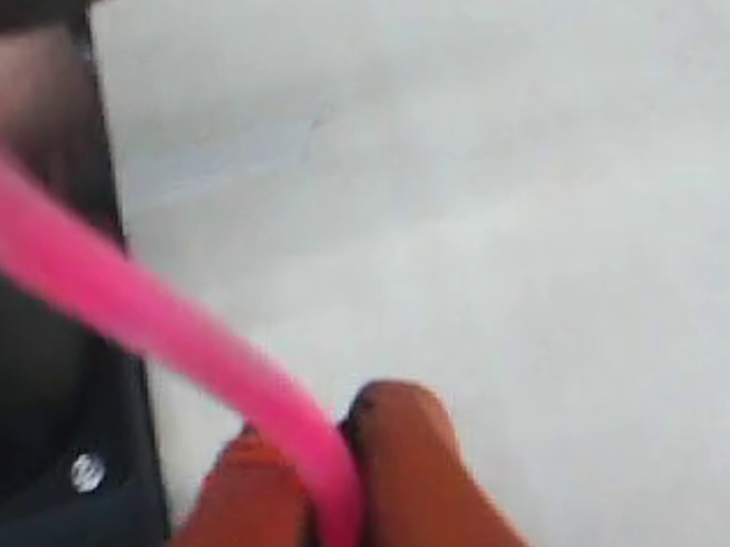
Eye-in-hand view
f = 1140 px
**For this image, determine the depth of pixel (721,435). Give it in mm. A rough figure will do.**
326 mm.

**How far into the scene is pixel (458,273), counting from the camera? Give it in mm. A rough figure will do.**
357 mm.

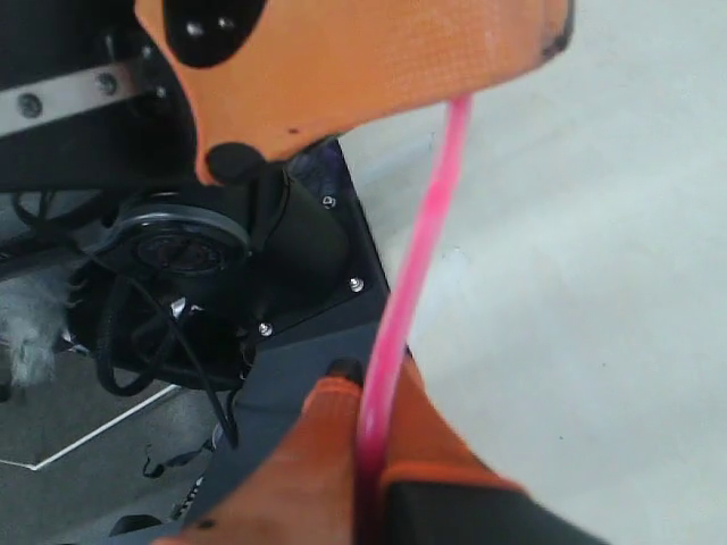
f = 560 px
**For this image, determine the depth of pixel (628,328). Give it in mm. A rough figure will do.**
314 mm.

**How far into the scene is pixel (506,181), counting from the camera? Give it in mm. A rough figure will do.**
392 mm.

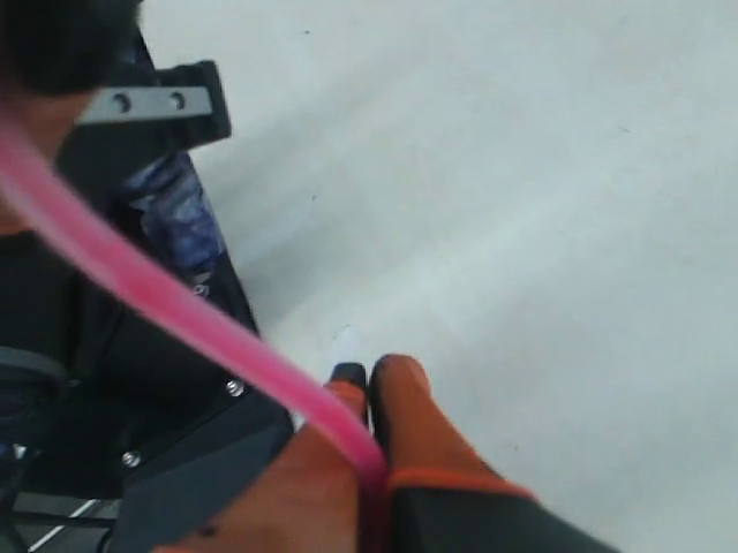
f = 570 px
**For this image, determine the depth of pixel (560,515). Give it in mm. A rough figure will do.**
254 mm.

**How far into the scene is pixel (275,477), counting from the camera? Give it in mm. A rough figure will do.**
76 mm.

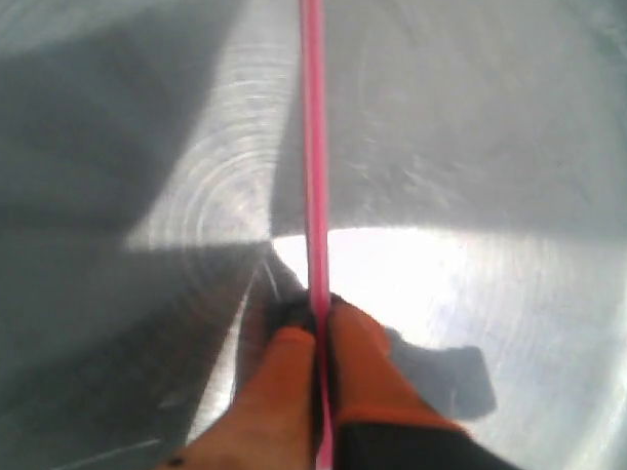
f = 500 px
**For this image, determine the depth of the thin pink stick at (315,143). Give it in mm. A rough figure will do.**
121 mm.

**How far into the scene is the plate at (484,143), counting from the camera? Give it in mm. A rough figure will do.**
131 mm.

